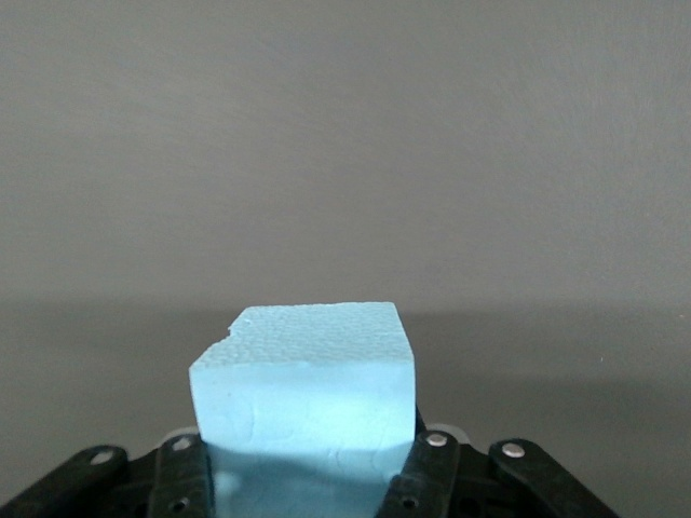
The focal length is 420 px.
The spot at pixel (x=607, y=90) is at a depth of 24.8 centimeters.
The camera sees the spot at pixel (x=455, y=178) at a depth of 25.8 centimeters.
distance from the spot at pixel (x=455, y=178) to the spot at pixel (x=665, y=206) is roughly 13.1 centimeters
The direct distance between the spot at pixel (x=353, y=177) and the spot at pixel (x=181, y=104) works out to 11.6 centimeters.
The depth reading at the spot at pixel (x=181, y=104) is 25.8 centimeters.
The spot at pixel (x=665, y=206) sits 25.5 centimeters from the camera.
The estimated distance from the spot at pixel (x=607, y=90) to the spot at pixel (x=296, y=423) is 26.3 centimeters.
